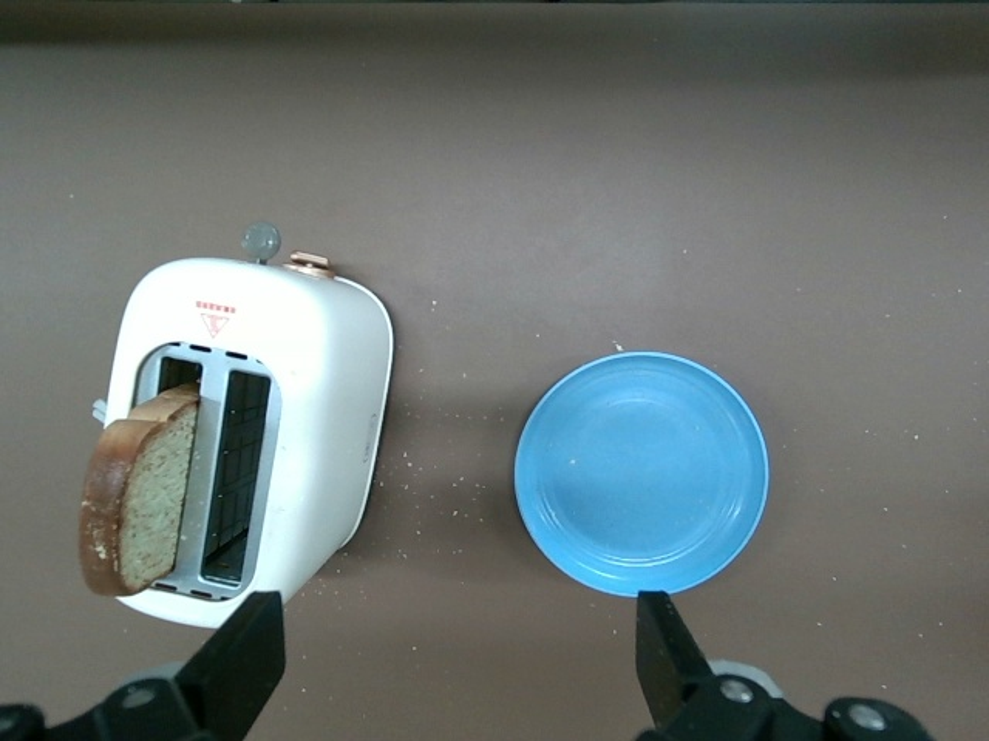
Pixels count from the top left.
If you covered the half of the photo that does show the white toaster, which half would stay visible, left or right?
right
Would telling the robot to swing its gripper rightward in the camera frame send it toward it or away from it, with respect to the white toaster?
away from it
